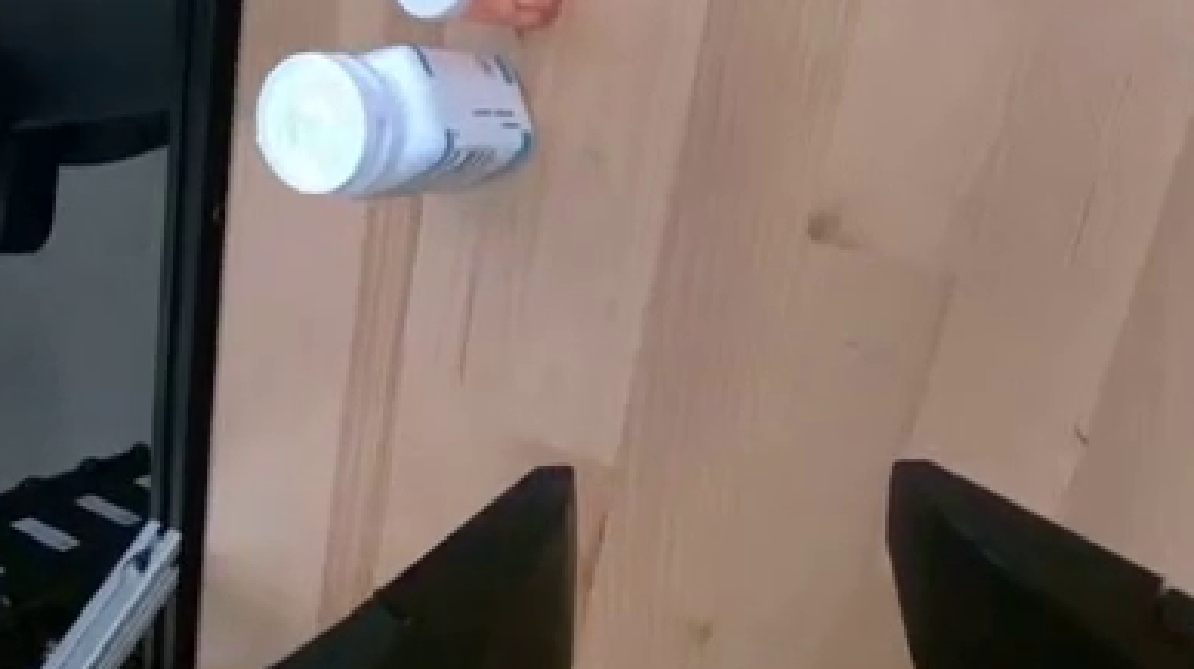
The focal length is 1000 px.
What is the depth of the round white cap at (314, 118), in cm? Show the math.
Actual span ≈ 3.8 cm
Opposite edges: (314, 53), (314, 192)
Span in the image = 192 - 53 = 139 px
Depth = focal length · actual span / span in the image = 1000 · 3.8 / 139 = 27.3 cm
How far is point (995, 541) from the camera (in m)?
0.09
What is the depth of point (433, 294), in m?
0.37
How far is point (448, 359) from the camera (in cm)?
37.7
